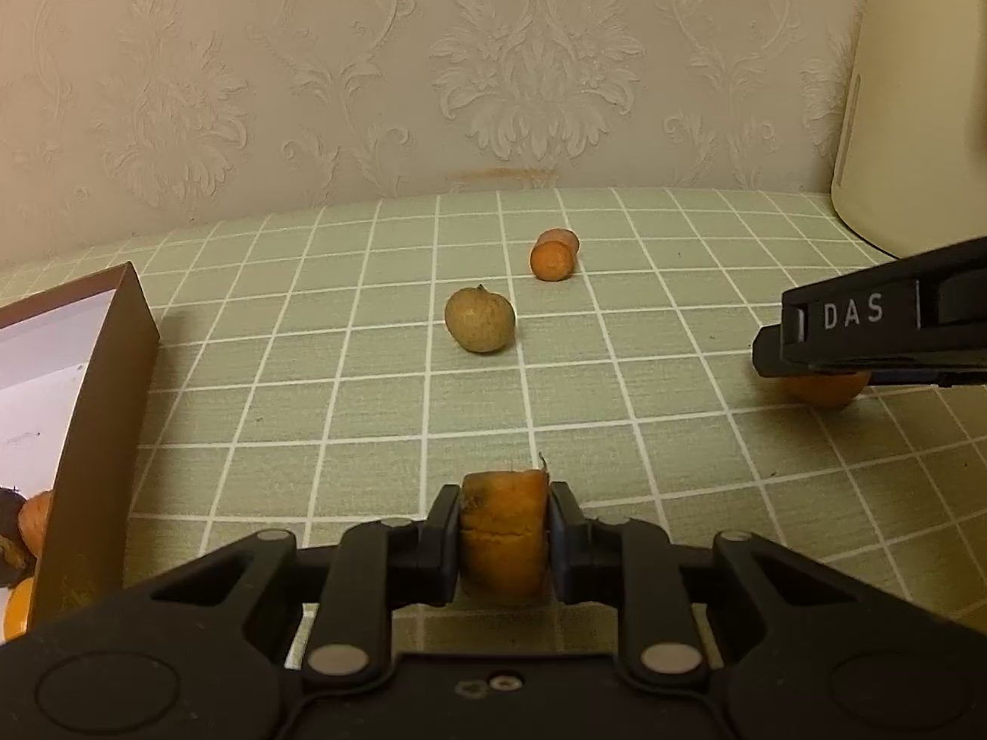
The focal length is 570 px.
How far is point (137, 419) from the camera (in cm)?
19.8
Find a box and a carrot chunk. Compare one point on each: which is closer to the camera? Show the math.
Box: at (105, 427), depth ≈ 16.4 cm
Carrot chunk: at (504, 544), depth ≈ 12.1 cm
Depths: 12.1 < 16.4
Answer: carrot chunk
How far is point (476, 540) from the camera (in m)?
0.122
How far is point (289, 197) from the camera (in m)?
0.369
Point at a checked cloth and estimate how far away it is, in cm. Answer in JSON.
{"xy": [370, 395], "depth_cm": 21.4}
